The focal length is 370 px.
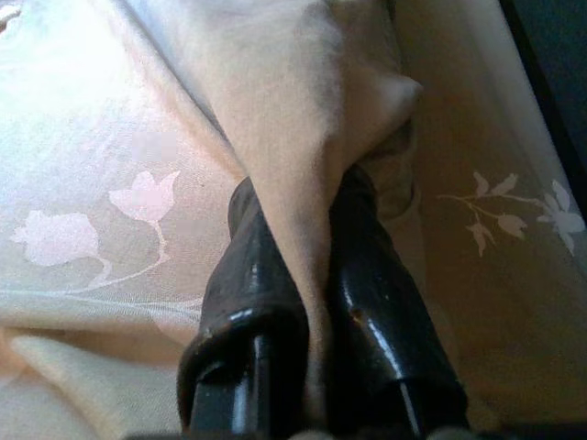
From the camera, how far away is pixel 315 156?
59 mm

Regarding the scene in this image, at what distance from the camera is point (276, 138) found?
0.061m

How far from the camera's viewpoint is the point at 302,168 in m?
0.059

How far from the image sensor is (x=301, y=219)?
57 millimetres

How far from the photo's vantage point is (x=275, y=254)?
0.182ft

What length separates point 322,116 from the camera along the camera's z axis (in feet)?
0.200

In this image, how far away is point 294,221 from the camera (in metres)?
0.056
